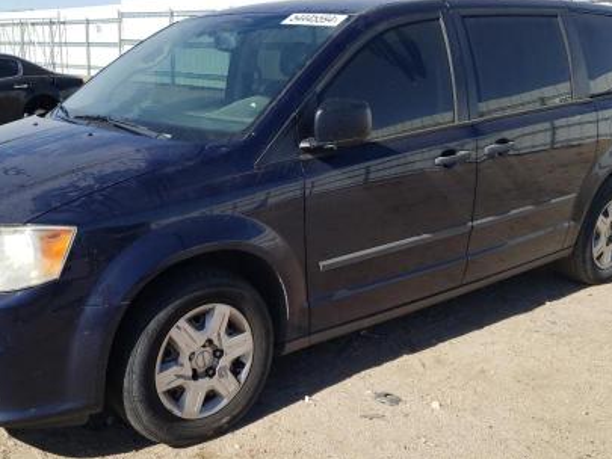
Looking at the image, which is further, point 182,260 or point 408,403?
point 408,403

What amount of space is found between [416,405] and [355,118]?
138 cm

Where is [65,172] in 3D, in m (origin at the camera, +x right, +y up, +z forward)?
(-0.97, 0.23, 3.00)

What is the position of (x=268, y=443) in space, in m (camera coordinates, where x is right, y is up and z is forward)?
(-0.16, -0.92, 3.24)

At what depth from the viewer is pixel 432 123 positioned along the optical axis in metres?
3.91

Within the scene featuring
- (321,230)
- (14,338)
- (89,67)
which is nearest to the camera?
(14,338)

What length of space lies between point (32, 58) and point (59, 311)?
1077 inches

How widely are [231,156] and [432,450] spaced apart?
4.95 ft

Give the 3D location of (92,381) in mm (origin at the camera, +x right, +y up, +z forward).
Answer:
(-804, -574, 2812)

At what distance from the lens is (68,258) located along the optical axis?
268 cm

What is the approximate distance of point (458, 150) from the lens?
3981 millimetres

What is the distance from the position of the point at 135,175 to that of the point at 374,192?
3.88 feet

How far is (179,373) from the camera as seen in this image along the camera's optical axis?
3067 millimetres

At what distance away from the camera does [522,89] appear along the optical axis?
14.5 feet

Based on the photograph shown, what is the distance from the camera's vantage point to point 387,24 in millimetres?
3781

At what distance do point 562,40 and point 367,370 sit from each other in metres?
2.42

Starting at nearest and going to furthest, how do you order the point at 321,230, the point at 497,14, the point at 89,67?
the point at 321,230, the point at 497,14, the point at 89,67

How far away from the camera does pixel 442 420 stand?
138 inches

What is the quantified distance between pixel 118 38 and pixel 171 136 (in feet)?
66.0

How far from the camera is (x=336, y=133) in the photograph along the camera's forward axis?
3.29 m

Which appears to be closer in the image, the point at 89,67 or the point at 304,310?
the point at 304,310

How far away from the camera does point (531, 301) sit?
5103 mm

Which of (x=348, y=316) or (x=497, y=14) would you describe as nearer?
(x=348, y=316)
